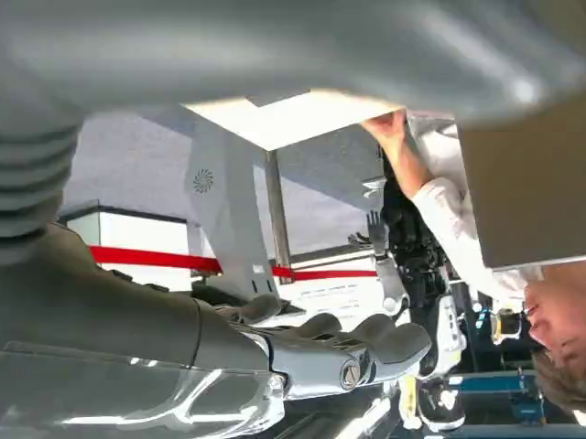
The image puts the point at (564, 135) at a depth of 22.2cm.
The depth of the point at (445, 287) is 202.3cm.
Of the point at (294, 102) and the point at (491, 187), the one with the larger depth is the point at (294, 102).
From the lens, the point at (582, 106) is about 22.2cm away.
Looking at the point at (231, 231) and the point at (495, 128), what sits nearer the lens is the point at (495, 128).
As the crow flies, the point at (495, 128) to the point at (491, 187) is 4.1cm.
